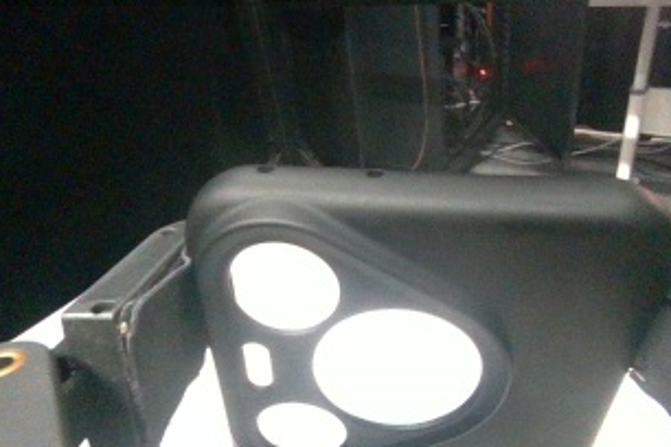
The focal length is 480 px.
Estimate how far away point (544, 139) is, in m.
1.787
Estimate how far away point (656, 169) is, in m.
1.761
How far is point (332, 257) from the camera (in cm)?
7.4
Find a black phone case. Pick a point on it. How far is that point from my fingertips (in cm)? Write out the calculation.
Where the fingertips would meet: pixel (398, 245), depth ≈ 11.2 cm
Black phone case: pixel (424, 318), depth ≈ 7.9 cm
Forward = object depth - fingertip depth = 7.9 - 11.2 = -3.3 cm
Right of the fingertips ≈ 0.2 cm
Down from the fingertips ≈ 1.0 cm
Straight-line distance = √(forward² + right² + down²) = √((-3.3)² + 0.2² + 1.0²) = 3.5 cm
